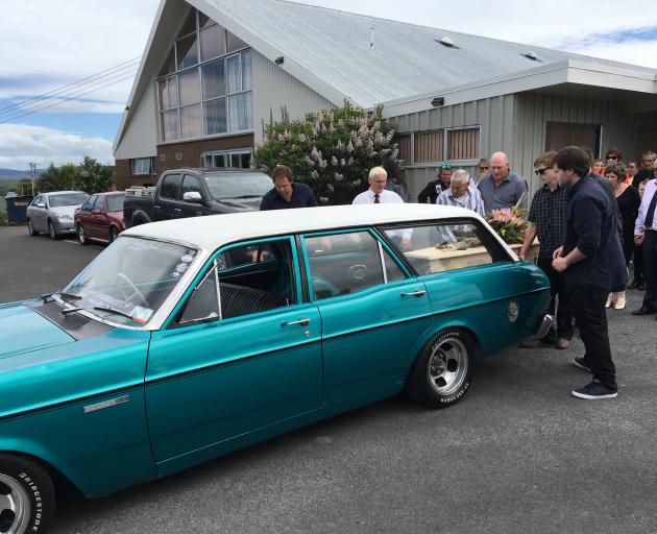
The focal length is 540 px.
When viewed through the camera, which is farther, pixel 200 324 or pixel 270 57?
pixel 270 57

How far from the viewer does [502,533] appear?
2.66 meters

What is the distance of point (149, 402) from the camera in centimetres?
274

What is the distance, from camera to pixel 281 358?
3166 mm

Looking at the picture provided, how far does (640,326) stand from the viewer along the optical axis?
605 cm

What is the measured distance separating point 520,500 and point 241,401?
1616mm

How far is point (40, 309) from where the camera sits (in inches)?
136

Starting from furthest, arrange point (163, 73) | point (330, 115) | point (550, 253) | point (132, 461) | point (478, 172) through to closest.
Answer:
point (163, 73) > point (330, 115) > point (478, 172) > point (550, 253) > point (132, 461)

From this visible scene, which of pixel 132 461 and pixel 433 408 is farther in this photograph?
pixel 433 408

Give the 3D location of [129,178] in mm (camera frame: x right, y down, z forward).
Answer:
(-10086, -4474, 27578)

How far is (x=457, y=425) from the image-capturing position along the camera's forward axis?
385 centimetres

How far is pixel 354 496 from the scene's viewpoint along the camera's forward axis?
3.00m

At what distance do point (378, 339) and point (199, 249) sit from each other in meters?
1.31

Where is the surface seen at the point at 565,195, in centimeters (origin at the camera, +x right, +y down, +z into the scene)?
(210, -63, 480)

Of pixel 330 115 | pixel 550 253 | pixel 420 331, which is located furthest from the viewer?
pixel 330 115

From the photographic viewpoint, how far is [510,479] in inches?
124

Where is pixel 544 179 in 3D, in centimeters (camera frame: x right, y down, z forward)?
(207, -83, 519)

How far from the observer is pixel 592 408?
4.07m

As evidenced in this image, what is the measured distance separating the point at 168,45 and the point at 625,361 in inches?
881

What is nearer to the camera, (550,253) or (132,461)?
(132,461)

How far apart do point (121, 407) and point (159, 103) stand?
23.9 m

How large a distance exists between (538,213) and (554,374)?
5.00 feet

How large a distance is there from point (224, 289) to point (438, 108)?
8763 millimetres
